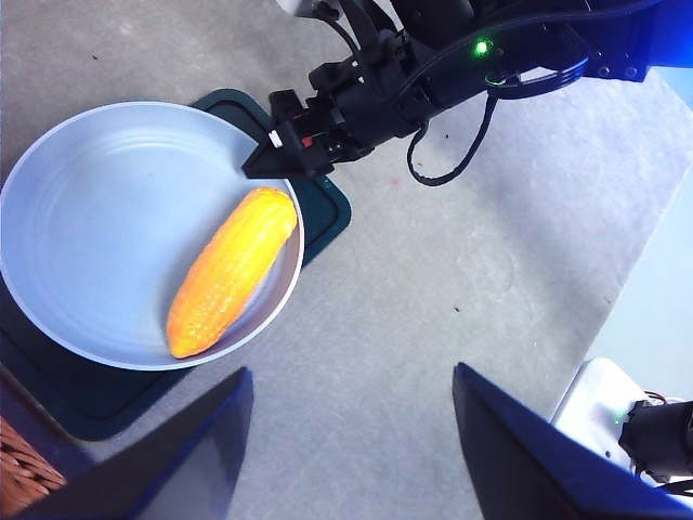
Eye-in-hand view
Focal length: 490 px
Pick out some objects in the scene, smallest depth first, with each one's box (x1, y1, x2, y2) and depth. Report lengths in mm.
1. brown wicker basket: [0, 416, 66, 518]; 252 mm
2. dark green tray: [0, 89, 351, 441]; 321 mm
3. yellow corn cob: [167, 187, 298, 358]; 328 mm
4. light blue plate: [0, 102, 303, 370]; 359 mm

